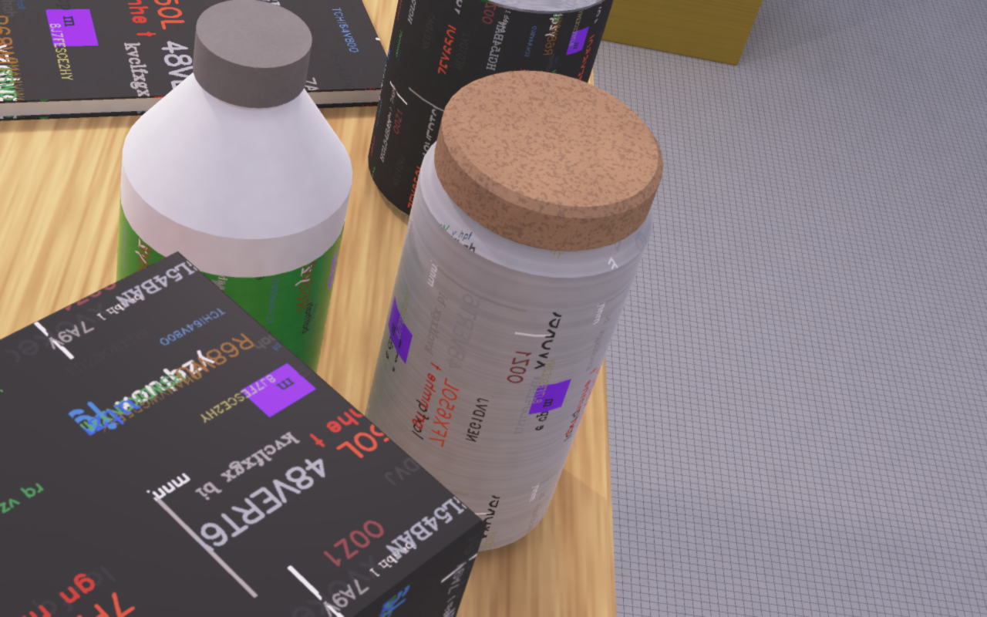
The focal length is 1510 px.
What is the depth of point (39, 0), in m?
0.607
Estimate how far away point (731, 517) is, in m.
1.744
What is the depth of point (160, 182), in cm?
40.3
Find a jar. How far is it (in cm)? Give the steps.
Pixel: (513, 287)
Endpoints: (398, 266), (608, 345)
Apparent span = √((608 - 398)² + (345 - 266)²) = 224 px
Actual span ≈ 6.2 cm
Distance from the camera = focal length · actual span / apparent span = 1510 · 6.2 / 224 = 41.8 cm
